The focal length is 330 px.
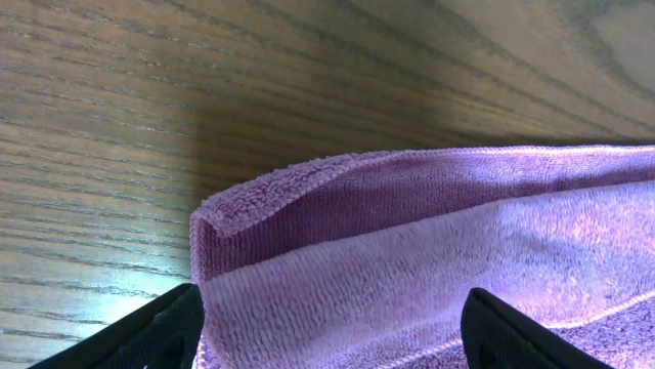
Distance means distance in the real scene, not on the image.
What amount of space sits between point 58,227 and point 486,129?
18.7 centimetres

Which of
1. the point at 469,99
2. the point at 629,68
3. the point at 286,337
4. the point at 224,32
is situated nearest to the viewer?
the point at 286,337

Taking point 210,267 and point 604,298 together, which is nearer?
point 210,267

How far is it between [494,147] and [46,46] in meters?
0.191

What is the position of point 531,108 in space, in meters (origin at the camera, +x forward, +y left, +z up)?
(0.169, -0.103, 0.039)

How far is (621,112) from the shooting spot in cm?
18.4

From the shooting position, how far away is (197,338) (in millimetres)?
93

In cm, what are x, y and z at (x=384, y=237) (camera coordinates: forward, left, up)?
(12.9, -2.1, -2.0)

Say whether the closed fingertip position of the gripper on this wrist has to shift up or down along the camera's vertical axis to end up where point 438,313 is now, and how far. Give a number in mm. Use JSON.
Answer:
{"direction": "down", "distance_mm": 19}

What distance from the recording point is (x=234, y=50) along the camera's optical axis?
132 millimetres

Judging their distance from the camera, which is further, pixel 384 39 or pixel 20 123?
pixel 384 39

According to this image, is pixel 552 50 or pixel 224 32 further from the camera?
pixel 552 50

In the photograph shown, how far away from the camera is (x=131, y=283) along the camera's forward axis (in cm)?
12.8

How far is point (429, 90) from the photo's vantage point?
0.506 feet

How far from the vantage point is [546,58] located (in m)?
0.169

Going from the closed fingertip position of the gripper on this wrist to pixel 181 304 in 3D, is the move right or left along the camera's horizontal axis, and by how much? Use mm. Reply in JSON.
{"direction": "left", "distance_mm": 37}

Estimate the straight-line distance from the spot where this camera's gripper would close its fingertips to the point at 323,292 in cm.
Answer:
2.3

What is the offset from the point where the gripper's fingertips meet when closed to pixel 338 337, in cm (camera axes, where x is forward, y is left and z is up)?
(2.0, -0.4, -1.9)

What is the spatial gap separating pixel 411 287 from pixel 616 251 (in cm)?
12.6

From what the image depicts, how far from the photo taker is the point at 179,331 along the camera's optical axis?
0.083 meters

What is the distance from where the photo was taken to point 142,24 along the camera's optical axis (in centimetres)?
12.4

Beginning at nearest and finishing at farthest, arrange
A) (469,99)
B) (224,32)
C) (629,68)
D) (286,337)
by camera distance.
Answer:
(286,337), (224,32), (469,99), (629,68)

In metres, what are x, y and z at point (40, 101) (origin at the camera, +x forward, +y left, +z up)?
(0.117, 0.103, 0.030)

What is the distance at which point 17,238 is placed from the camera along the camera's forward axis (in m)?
0.118

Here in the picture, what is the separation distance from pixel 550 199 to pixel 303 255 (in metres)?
0.124

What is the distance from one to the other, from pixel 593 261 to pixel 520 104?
0.292ft

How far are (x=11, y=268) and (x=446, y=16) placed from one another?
20.3 centimetres
